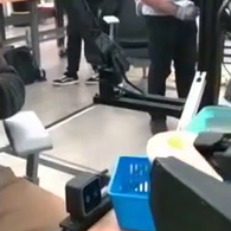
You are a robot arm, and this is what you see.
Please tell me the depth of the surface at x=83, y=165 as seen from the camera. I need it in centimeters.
249.8 centimeters

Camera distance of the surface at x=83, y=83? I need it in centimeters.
435.1 centimeters

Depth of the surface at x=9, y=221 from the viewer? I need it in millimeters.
808 millimeters

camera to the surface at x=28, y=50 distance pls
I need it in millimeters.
4334 millimeters

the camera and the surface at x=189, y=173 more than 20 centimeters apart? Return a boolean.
False

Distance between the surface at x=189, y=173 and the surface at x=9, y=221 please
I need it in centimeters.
78.7 centimeters

